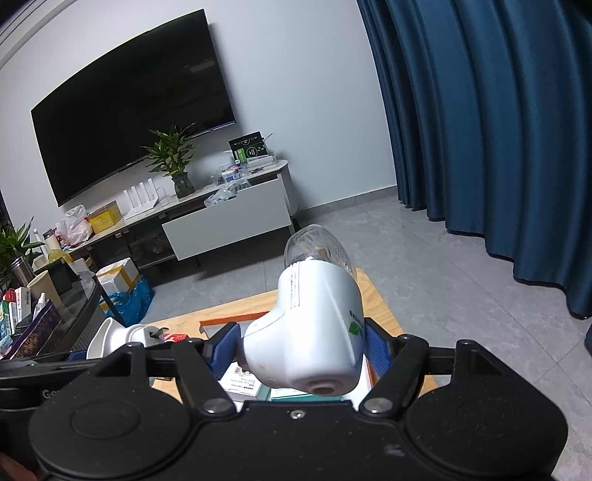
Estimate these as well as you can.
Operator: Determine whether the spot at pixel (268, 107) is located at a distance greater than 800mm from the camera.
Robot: yes
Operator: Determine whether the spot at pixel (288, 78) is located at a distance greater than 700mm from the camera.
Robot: yes
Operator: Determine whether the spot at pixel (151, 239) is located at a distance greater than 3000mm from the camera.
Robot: no
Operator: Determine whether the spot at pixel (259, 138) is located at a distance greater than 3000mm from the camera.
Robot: no
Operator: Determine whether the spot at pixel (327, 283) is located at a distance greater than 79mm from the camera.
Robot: yes
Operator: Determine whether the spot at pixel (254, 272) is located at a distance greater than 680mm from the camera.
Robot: yes
